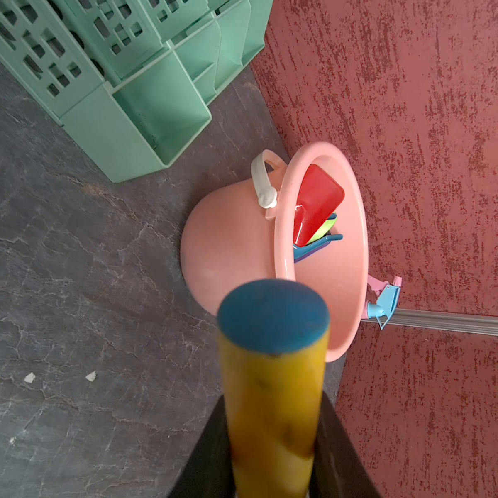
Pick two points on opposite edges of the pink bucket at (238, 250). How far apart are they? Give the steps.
True size ≈ 23.6 cm
Edges: (201, 200), (367, 268)
Apparent size = √((367 - 201)² + (268 - 200)²) = 179 px
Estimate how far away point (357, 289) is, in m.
0.377
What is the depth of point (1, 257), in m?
0.219
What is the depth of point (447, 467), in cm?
58.0
